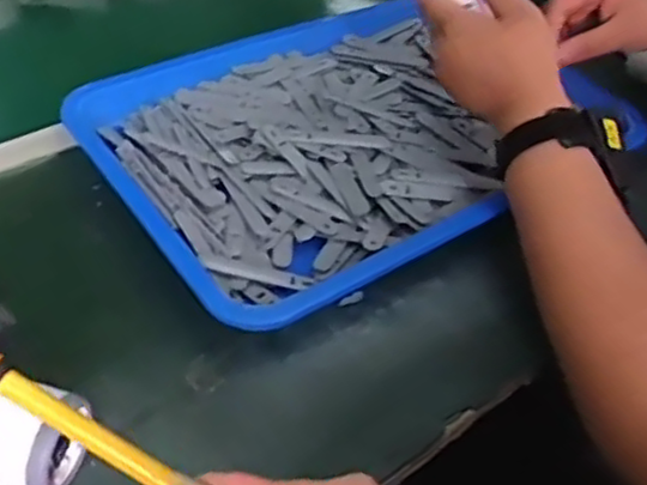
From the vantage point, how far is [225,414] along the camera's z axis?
53.7 centimetres

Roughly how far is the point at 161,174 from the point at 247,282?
0.413 feet

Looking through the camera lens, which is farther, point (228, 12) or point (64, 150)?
point (228, 12)

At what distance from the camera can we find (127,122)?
0.719 metres

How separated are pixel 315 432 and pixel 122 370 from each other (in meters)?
0.139

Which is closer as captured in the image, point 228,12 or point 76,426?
point 76,426

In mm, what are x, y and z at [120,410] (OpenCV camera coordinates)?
(-134, 110, 536)

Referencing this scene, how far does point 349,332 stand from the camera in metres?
0.597

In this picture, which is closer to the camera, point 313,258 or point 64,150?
point 313,258

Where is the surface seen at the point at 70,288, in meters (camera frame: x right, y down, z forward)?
(-0.191, 0.034, 0.604)

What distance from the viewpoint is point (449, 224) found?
0.641 metres

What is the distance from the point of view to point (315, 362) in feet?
1.886

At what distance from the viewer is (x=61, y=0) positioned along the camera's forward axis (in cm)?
104.5

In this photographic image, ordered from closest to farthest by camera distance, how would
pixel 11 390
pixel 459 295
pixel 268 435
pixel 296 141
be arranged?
pixel 11 390, pixel 268 435, pixel 459 295, pixel 296 141

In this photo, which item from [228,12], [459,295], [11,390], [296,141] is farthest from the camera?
[228,12]

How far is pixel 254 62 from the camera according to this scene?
781mm

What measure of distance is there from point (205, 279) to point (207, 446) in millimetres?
114

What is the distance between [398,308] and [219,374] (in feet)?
0.496

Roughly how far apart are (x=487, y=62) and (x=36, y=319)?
15.56 inches

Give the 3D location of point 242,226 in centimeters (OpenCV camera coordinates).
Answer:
(-6.4, -1.3, 63.8)

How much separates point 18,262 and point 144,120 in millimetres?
178

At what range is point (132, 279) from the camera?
61.5 centimetres

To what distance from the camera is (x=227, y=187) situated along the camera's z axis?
66.9 cm
